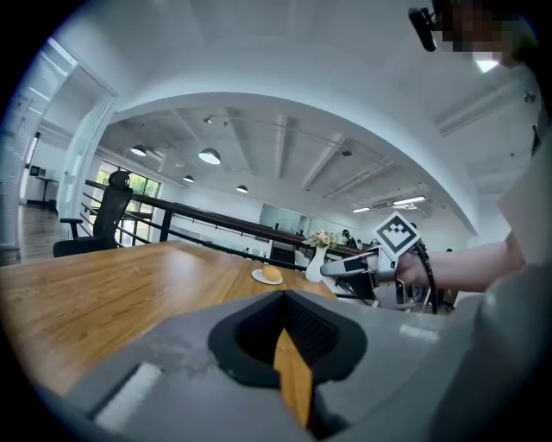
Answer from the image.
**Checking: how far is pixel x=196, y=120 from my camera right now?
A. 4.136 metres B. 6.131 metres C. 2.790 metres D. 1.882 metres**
C.

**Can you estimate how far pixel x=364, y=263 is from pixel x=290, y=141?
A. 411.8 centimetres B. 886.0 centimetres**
A.

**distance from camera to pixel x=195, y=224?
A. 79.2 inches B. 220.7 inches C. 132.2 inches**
B.

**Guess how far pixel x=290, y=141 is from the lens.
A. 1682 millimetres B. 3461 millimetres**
B.

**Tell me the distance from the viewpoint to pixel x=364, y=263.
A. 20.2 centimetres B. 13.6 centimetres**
A.

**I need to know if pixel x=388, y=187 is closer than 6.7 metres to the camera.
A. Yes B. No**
A.

